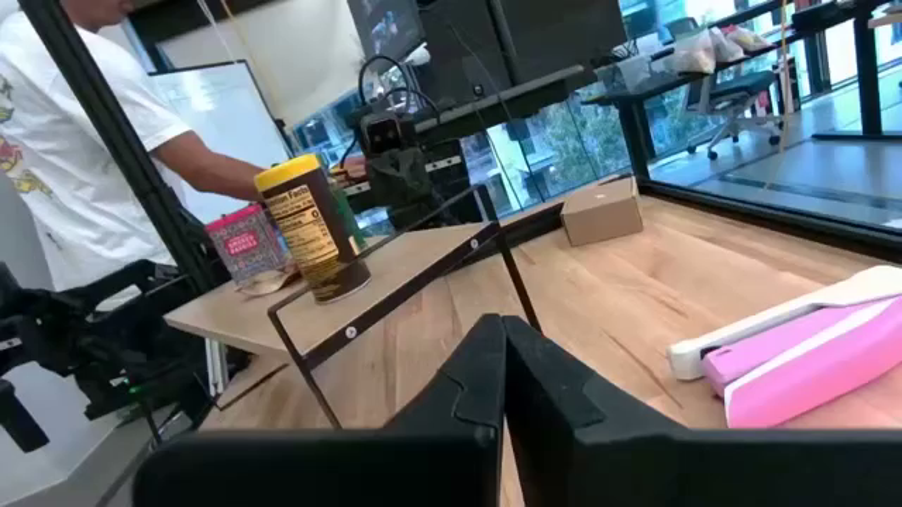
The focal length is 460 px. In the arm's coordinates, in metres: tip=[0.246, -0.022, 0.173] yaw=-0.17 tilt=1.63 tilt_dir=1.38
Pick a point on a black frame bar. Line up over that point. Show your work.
Black frame bar: at (412, 286)
Going straight down, the gripper lands: below the picture
Gap right in the picture ≈ -0.061 m
Gap up in the picture ≈ 0.189 m
Picture right, in the arm's axes = (cos(yaw), sin(yaw)) = (cos(-0.17), sin(-0.17)) = (0.986, -0.169)
Picture up, in the arm's axes = (-sin(yaw), cos(yaw)) = (0.169, 0.986)
Move = gap right × picture right + gap up × picture up = -0.061 × (0.986, -0.169) + 0.189 × (0.169, 0.986) = (-0.028, 0.197) m
New position = tip + move = (0.246, -0.022) + (-0.028, 0.197) = (0.218, 0.175) m
Length of the move = √((-0.028)² + 0.197²) = 0.199 m
Lined up before the move (within 0.02 m)? 0.199 ≥ 0.02, so no
